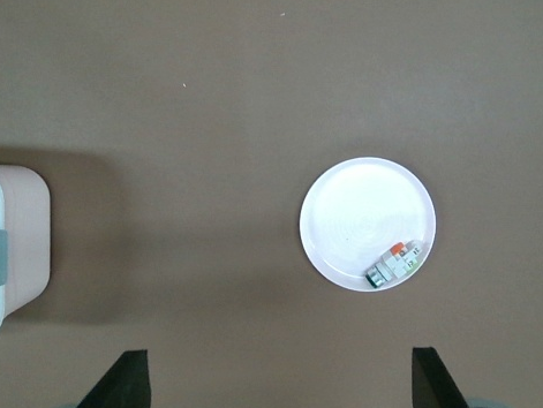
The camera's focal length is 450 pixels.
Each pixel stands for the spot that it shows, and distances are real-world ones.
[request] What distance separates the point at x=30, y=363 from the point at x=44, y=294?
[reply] Around 11 centimeters.
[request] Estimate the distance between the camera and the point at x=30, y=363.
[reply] It's about 71 centimeters away.
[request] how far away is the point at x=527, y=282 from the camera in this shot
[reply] Estimated at 59 centimeters.
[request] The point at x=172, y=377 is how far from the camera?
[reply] Depth: 68 centimeters.
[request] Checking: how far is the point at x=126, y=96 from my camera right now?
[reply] Approximately 65 centimeters.
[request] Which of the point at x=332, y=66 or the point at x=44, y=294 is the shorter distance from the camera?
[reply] That would be the point at x=332, y=66.
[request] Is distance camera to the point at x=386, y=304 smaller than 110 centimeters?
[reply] yes
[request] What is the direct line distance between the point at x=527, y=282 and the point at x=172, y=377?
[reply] I'd say 53 centimeters.
